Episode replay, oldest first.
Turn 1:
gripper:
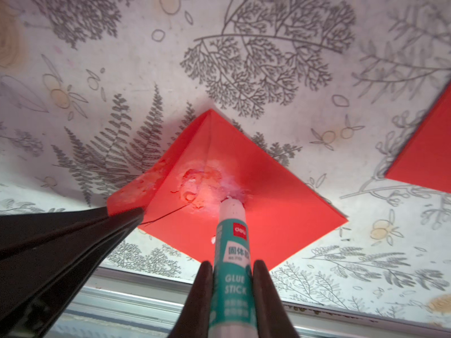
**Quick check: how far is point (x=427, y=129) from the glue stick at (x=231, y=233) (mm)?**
103 mm or so.

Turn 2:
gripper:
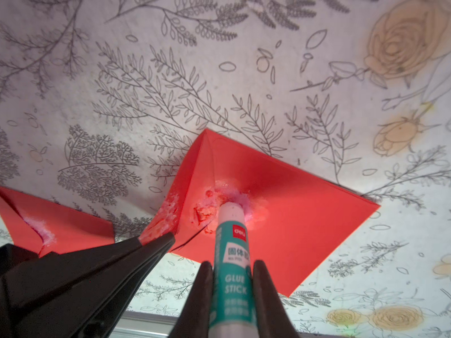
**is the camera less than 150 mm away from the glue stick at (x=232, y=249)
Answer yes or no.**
Yes.

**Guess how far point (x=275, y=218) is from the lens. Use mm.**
The depth is 118 mm.

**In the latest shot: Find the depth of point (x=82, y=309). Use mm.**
Roughly 90 mm.

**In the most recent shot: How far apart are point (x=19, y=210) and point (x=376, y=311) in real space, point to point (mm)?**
The distance is about 308 mm.

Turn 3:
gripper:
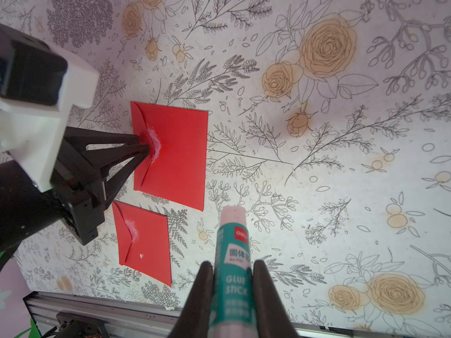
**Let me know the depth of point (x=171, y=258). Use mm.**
Looks like 267 mm.

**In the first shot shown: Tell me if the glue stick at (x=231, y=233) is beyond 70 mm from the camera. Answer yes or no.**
Yes.

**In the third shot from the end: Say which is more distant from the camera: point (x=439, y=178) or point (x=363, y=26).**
Looks like point (x=439, y=178).

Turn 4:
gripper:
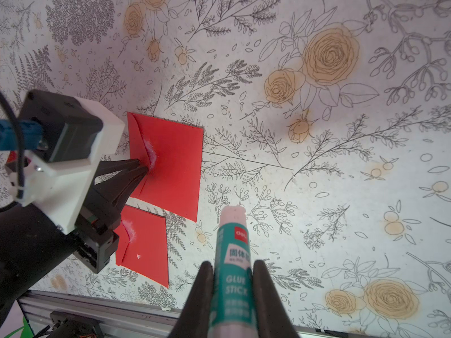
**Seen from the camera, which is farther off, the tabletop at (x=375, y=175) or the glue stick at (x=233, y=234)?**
the tabletop

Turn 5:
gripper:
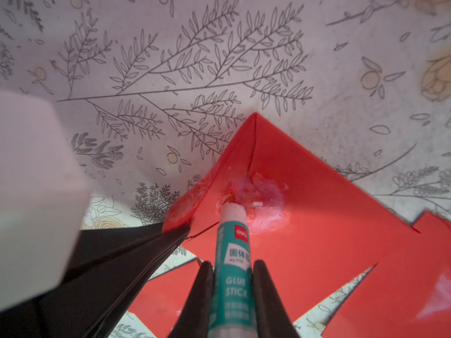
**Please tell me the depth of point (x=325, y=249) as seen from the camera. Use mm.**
Its depth is about 124 mm.

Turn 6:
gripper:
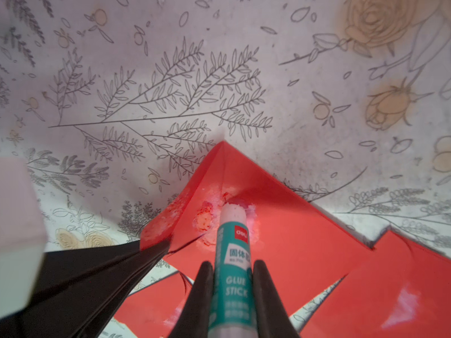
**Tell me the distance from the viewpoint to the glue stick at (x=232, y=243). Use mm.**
Looks like 86 mm.

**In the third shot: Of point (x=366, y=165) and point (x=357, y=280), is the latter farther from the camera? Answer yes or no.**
Yes.

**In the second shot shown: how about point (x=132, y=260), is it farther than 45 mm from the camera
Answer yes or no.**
Yes.

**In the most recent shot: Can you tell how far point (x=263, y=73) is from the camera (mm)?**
99 mm, roughly.

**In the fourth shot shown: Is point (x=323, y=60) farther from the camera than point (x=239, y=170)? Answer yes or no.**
No.

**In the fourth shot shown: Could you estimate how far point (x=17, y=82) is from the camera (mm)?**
297 mm or so.

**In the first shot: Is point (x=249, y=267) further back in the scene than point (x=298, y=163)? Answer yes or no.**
No.

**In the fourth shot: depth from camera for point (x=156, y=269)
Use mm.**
Around 279 mm.

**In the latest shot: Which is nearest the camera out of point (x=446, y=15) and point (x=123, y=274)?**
Point (x=446, y=15) is closer.

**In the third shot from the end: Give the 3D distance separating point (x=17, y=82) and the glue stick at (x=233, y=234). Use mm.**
Straight line: 412 mm.

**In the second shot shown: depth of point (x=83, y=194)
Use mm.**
Roughly 138 mm from the viewpoint.

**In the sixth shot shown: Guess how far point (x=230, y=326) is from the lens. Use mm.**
It's 61 mm away.

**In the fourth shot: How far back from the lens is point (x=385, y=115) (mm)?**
Around 138 mm.

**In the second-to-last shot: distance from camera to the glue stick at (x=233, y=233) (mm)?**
The camera is 91 mm from the glue stick at (x=233, y=233).

